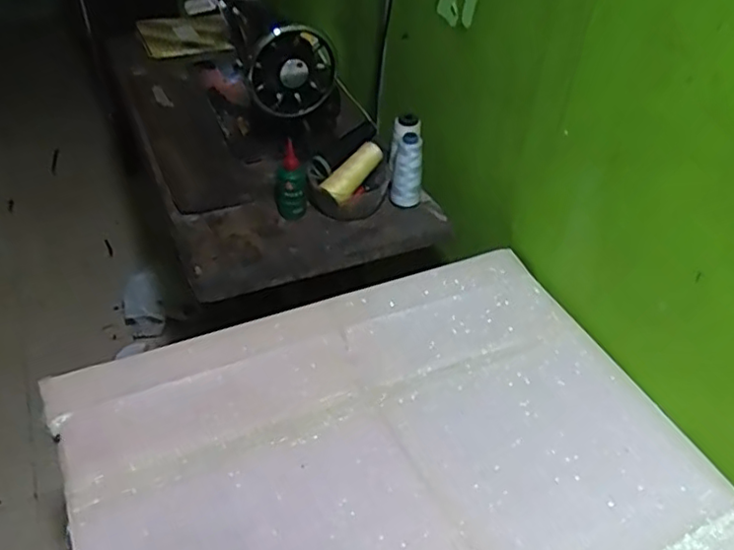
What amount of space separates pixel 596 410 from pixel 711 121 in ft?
1.077

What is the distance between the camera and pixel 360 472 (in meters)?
0.660

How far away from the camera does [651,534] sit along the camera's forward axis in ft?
2.023

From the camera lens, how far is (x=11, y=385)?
158.3 cm

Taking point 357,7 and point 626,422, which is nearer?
point 626,422

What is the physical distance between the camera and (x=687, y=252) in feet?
2.112

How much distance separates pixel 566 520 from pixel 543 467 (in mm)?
59

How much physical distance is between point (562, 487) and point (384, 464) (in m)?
0.181

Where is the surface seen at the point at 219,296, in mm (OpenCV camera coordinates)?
(-198, 28, 871)

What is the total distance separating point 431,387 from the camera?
0.746 metres

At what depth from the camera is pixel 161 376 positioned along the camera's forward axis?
72.5 centimetres

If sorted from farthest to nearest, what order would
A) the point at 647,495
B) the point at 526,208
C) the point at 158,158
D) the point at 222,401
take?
the point at 158,158, the point at 526,208, the point at 222,401, the point at 647,495

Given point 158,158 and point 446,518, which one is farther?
point 158,158

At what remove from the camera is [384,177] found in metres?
1.007

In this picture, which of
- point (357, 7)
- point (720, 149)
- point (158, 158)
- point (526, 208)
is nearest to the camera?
point (720, 149)

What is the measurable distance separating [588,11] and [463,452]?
48.8 cm

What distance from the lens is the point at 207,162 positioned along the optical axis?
3.434ft

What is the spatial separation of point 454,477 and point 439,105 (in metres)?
0.665

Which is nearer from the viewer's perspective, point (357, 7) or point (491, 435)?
point (491, 435)

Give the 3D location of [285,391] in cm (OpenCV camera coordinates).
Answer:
(-9.2, 13.1, 72.9)

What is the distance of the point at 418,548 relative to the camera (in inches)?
23.71

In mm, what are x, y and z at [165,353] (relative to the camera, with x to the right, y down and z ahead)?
(-232, 90, 746)

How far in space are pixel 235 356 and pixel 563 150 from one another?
1.528 ft
